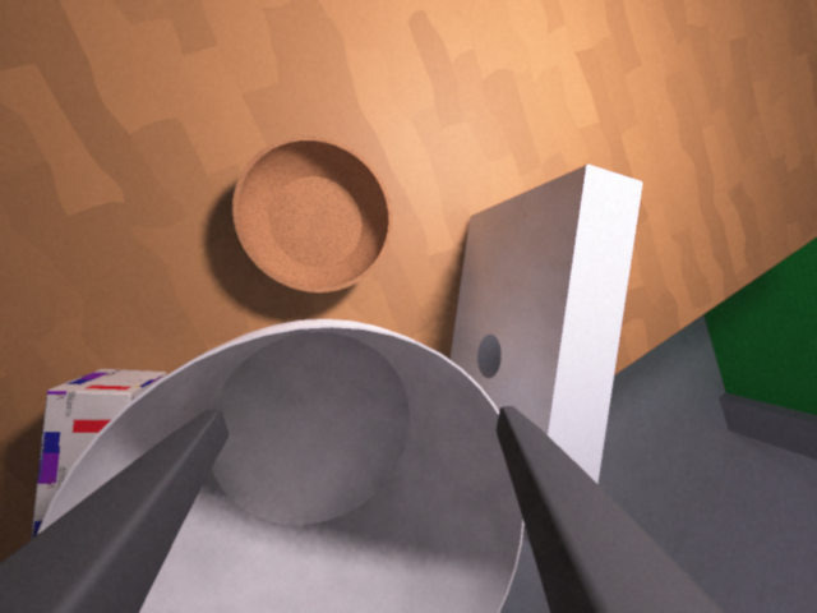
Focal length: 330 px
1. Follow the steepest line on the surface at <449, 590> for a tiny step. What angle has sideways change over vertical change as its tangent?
roughly 3°
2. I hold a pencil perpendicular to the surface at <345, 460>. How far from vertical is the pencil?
roughly 0°
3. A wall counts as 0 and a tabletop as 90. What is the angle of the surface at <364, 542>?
roughly 13°
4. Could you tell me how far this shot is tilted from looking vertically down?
roughly 17°
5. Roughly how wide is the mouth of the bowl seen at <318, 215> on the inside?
roughly 11 centimetres
